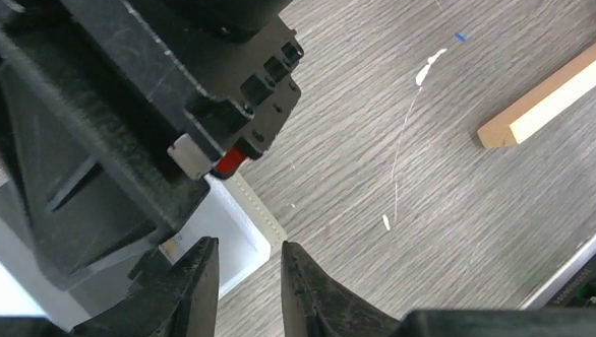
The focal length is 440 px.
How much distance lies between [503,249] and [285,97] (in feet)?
0.658

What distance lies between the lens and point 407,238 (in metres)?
0.242

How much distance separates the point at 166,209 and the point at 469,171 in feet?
0.689

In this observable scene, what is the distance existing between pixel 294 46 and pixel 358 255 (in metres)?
0.126

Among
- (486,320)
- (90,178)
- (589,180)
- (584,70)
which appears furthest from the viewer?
(589,180)

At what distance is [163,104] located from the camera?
3.26 inches

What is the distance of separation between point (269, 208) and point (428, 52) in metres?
0.127

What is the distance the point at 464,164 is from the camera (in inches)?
10.22

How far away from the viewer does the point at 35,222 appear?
12.5cm

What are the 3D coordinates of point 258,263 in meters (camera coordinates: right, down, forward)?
(-0.018, 0.042, 0.192)

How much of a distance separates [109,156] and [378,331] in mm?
62

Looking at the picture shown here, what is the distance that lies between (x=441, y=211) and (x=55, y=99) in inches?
8.44

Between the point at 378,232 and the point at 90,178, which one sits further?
the point at 378,232

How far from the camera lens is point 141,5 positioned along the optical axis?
0.260 ft

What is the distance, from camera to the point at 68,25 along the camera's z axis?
9.2cm

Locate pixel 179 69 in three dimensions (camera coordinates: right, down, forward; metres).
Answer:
(-0.022, -0.018, 0.079)

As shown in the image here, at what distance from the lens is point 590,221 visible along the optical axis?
0.977 feet

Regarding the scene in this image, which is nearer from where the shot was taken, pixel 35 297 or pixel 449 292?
pixel 35 297

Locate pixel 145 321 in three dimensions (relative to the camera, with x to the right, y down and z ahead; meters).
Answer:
(-0.028, 0.028, 0.077)

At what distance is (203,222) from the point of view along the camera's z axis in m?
0.184

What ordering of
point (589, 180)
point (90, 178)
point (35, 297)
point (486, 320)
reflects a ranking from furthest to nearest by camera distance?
point (589, 180) > point (35, 297) > point (90, 178) > point (486, 320)

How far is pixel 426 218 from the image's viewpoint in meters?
0.248

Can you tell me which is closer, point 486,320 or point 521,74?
point 486,320
